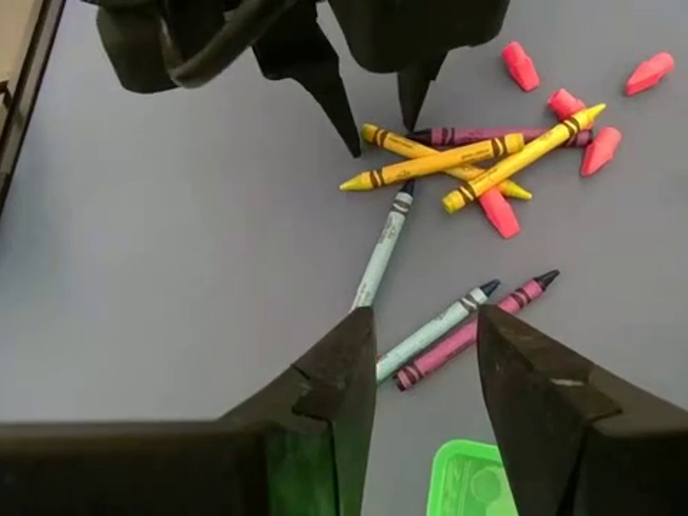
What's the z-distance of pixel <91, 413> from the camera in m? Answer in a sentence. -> Along the camera's viewing axis, pixel <91, 413> is 0.240 m out.
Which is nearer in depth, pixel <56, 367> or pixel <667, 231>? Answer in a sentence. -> Comparing pixel <56, 367> with pixel <667, 231>, the nearer to the camera is pixel <667, 231>.
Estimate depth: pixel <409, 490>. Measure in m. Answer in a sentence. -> In this image, the depth of pixel <409, 490> is roughly 0.204 m.
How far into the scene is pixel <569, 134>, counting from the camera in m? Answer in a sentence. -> The distance between the lens and pixel <569, 134> is 0.215 m.
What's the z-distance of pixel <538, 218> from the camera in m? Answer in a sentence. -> The z-distance from the camera to pixel <538, 218> is 0.221 m.
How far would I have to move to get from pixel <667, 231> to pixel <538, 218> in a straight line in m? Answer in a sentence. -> The real-world distance between pixel <667, 231> and pixel <538, 218> is approximately 0.060 m.
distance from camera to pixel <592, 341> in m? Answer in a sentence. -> Relative to the camera, pixel <592, 341> sits at a depth of 0.204 m.
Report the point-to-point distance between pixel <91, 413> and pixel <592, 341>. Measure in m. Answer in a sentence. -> Pixel <592, 341> lies at a distance from pixel <91, 413> of about 0.245 m.
